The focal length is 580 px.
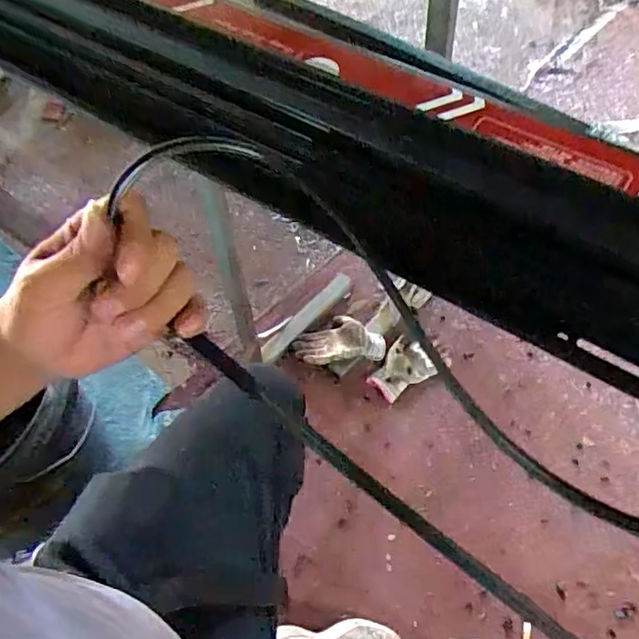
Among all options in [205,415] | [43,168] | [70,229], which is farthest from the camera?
[43,168]

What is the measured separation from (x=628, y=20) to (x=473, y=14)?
0.566 meters

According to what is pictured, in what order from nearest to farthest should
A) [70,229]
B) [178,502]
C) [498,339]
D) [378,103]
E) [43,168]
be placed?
[378,103] < [70,229] < [178,502] < [498,339] < [43,168]

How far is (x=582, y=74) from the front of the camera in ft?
6.771

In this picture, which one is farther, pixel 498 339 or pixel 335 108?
pixel 498 339

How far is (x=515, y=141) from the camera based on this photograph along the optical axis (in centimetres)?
27.0

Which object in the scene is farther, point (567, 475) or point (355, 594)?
point (567, 475)

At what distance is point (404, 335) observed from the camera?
1.360 m

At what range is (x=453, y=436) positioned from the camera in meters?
1.224

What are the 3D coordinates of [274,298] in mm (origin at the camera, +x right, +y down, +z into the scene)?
(-113, -53, 1439)

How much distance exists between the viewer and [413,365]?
129.7 centimetres

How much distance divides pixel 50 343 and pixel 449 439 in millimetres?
1013

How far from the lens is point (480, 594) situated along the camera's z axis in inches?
39.97

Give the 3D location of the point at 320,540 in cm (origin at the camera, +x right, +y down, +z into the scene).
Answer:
(0.2, 42.4, 111.2)

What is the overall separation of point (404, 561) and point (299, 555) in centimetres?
19.8

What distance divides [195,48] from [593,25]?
2261 mm

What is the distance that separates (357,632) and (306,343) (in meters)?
0.608

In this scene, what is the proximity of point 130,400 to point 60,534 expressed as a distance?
773 mm

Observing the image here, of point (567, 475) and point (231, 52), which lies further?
point (567, 475)

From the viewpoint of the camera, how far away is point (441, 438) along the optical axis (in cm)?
122.1

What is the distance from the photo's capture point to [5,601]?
297 millimetres

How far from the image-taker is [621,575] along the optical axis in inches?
41.19

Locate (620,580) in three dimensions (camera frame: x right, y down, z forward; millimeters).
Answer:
(542, 470, 1042)
